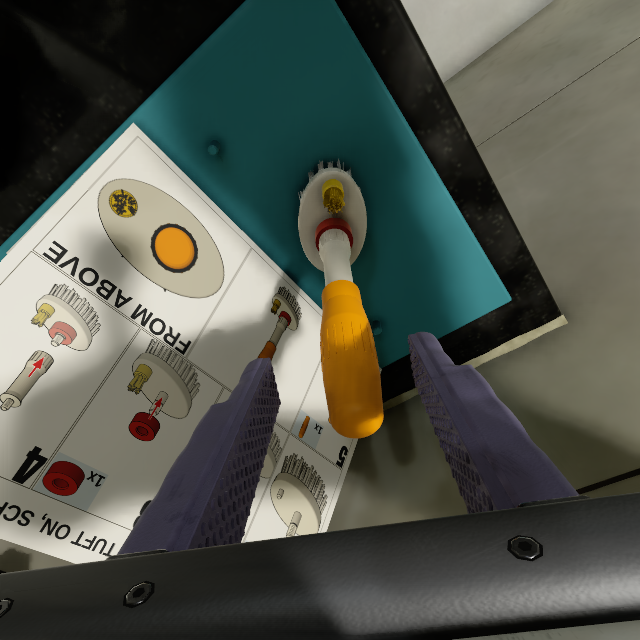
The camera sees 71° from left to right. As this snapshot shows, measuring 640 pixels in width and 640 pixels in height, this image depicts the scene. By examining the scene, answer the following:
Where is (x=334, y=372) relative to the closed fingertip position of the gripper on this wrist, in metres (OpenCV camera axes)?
(-0.003, 0.002, 0.007)

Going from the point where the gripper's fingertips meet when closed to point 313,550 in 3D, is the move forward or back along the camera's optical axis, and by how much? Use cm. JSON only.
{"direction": "back", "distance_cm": 13.6}

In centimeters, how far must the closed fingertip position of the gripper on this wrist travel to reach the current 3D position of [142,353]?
15.6

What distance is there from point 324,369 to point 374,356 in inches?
1.03

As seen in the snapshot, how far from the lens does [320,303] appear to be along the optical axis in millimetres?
422

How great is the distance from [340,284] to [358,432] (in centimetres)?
9.6

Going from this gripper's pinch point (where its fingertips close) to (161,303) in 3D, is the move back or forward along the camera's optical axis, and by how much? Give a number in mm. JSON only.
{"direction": "forward", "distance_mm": 101}

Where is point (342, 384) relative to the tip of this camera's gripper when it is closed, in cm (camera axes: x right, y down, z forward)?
(0.0, 0.7, -0.1)

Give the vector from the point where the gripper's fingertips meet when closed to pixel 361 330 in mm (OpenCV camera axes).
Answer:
(11, -18, 26)

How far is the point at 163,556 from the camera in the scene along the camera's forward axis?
0.076m

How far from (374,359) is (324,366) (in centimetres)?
2.5

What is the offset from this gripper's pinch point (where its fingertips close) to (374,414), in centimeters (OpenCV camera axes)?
(1.4, 1.9, -0.8)

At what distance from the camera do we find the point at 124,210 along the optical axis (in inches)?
11.68

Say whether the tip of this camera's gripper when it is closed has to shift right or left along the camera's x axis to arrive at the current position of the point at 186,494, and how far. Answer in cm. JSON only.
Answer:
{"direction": "left", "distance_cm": 4.4}

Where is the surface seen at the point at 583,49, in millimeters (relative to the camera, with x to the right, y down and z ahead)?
(447, -459, 754)

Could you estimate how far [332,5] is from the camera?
27.4 centimetres

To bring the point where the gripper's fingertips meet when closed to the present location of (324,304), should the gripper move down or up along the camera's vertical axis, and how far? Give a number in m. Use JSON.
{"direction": "up", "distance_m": 0.032}

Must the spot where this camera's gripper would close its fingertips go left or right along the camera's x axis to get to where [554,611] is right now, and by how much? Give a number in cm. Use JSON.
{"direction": "right", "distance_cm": 1.8}

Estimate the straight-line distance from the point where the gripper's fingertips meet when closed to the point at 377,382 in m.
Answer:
0.019

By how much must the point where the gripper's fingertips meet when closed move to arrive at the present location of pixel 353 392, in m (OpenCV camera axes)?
(0.005, 0.010, -0.006)
